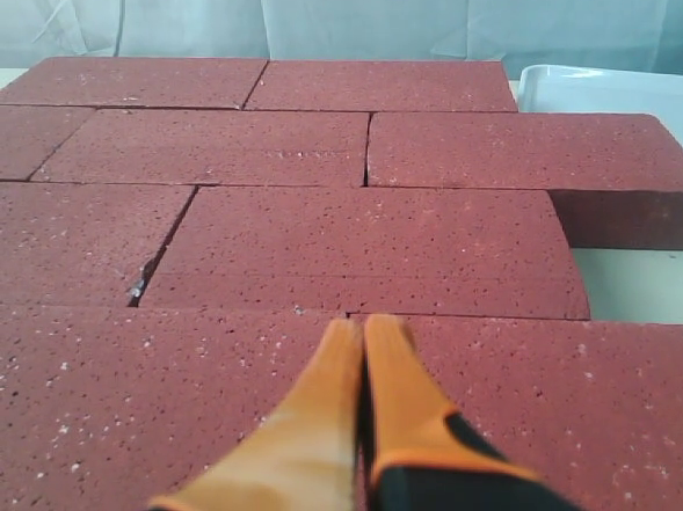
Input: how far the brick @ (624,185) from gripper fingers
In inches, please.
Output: 12.8 in.
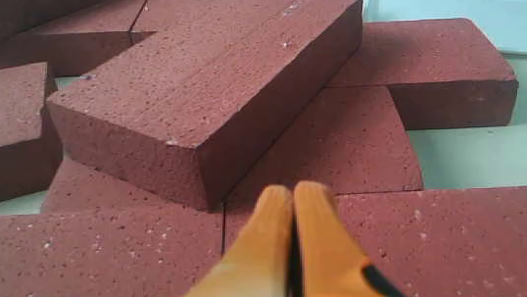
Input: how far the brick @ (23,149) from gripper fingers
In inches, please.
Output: 12.1 in.
